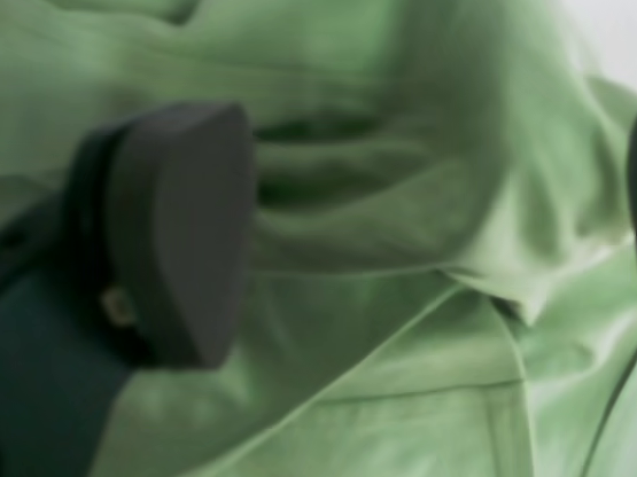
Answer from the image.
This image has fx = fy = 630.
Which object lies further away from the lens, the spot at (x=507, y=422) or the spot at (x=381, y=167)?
the spot at (x=507, y=422)
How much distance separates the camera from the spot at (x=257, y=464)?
18.6 cm
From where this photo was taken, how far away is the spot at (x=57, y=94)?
17.2 cm
